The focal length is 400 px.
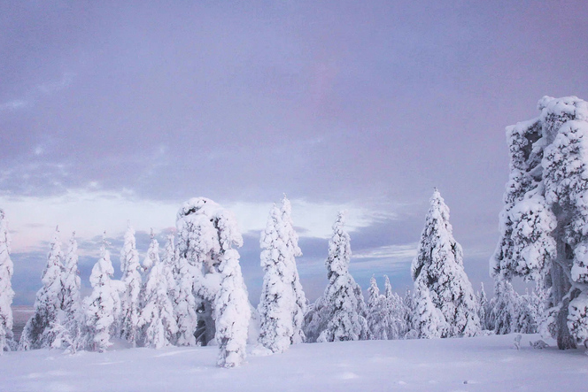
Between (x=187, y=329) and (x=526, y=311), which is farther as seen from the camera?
(x=526, y=311)

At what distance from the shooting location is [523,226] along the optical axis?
1521 cm

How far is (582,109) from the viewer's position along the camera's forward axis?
49.6ft

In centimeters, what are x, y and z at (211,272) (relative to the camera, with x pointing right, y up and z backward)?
(-692, -647, -3351)

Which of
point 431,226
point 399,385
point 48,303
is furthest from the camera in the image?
point 48,303

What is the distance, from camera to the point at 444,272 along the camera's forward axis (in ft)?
105

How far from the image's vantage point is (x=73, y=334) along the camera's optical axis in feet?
96.6

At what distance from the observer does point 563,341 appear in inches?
626

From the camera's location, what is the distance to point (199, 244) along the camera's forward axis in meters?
32.1

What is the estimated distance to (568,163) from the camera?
49.2 ft

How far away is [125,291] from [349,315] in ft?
61.7

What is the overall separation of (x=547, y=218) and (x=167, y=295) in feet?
94.7

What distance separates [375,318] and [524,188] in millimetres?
31523

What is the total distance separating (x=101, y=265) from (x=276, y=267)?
43.4ft

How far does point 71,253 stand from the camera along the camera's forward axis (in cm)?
3921

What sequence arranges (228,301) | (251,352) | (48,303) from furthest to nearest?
(48,303) > (251,352) > (228,301)

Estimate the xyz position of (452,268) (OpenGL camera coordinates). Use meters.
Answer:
(12.94, -5.91, -31.73)

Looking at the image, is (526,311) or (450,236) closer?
(450,236)

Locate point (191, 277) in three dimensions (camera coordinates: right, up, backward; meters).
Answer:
(-8.27, -6.61, -32.47)

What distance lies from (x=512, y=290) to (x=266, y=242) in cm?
3737

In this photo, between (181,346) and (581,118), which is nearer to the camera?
(581,118)

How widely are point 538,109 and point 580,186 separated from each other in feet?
14.2

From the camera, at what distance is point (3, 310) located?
34.0 metres
